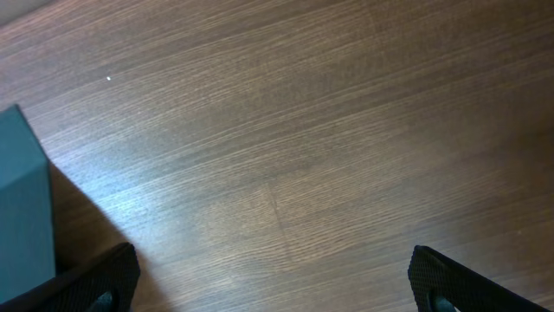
A string stretched from the spot at (517,21) to the spot at (471,149) would measure 14.2 cm.
The straight-line distance between the spot at (100,101) and the spot at (219,119) is 14.3 cm.
The range from the camera to the spot at (219,119) is 32.0 cm.
The depth at the spot at (226,16) is 31.3 cm.
The spot at (100,101) sits 32.8 cm from the camera.
The distance from the camera to the spot at (218,48) is 31.6 cm.
The depth of the spot at (471,149) is 30.4 cm.
Along the camera's viewing axis, the spot at (158,279) is 33.4 cm out.
